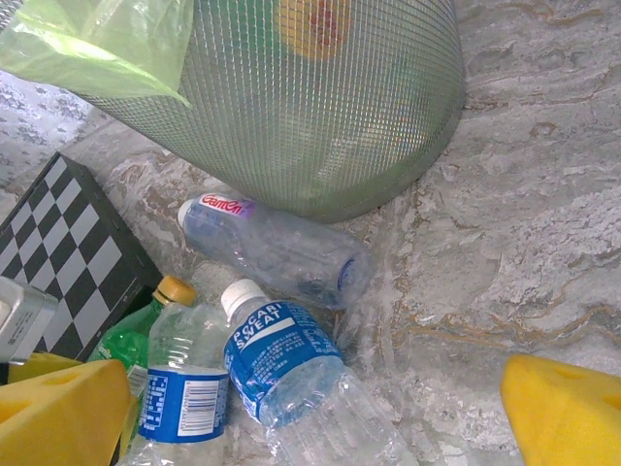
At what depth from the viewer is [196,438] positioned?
0.793 feet

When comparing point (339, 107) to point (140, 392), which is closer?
point (339, 107)

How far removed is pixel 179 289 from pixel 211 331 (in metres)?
0.05

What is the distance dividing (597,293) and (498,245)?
0.182 ft

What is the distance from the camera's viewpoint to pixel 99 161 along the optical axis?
559mm

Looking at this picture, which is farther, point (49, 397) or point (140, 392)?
point (140, 392)

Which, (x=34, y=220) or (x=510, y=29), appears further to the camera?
(x=34, y=220)

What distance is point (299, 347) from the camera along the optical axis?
0.709ft

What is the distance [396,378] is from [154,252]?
0.29m

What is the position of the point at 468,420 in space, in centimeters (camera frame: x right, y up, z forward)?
(8.5, -10.2, 20.5)

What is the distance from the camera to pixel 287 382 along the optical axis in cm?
20.4

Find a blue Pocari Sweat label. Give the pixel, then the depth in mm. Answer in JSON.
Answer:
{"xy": [277, 351], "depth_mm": 213}

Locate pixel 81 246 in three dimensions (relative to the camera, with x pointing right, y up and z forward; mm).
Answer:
(-250, -14, 408)

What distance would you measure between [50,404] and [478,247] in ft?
0.75

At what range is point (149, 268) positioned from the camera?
0.38 m

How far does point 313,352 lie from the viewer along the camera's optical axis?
21.7 centimetres

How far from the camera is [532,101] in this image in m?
0.26

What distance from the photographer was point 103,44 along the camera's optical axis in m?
0.13
